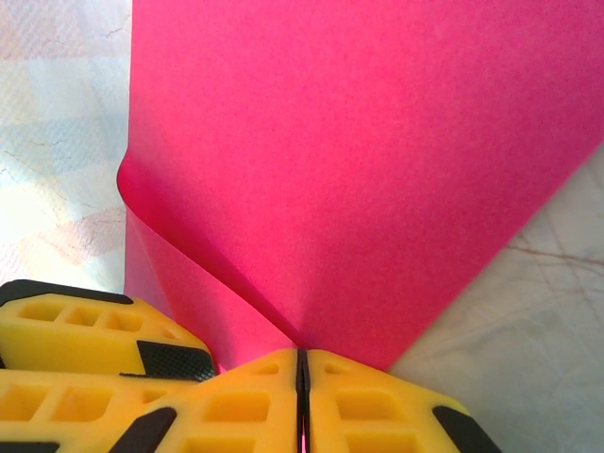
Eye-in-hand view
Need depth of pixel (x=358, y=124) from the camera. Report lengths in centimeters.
6.1 centimetres.
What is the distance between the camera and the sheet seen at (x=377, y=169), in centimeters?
6.2 centimetres.
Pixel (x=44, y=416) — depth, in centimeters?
7.6 centimetres.
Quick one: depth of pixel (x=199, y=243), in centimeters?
10.5 centimetres.
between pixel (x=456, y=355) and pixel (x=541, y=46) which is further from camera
Pixel (x=456, y=355).
